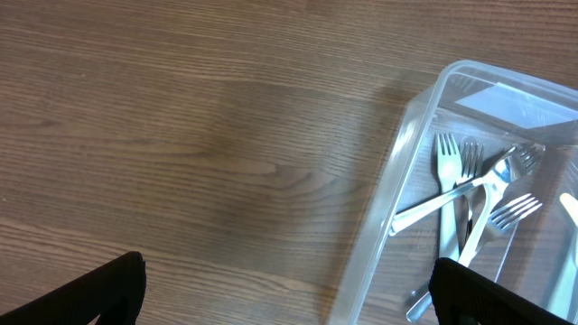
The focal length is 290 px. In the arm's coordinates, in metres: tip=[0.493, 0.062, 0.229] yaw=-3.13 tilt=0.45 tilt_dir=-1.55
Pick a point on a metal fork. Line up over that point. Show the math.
Metal fork: pixel (522, 206)
Going straight down, the gripper lands at: (290, 193)
Gap right in the image ≈ 0.260 m
Gap up in the image ≈ -0.013 m
Image right, in the arm's axes = (cos(yaw), sin(yaw)) = (cos(-3.13), sin(-3.13)) = (-1.000, -0.012)
Image up, in the arm's axes = (-sin(yaw), cos(yaw)) = (0.012, -1.000)
Move = gap right · image right + gap up · image up = 0.260 · (-1.000, -0.012) + (-0.013) · (0.012, -1.000) = (-0.260, 0.010) m
Goal = tip + move = (0.493, 0.062) + (-0.260, 0.010) = (0.233, 0.072) m
Length of the move = √((-0.260)² + 0.010²) = 0.260 m
Lined up to begin with (within 0.02 m)? 0.260 ≥ 0.02, so no
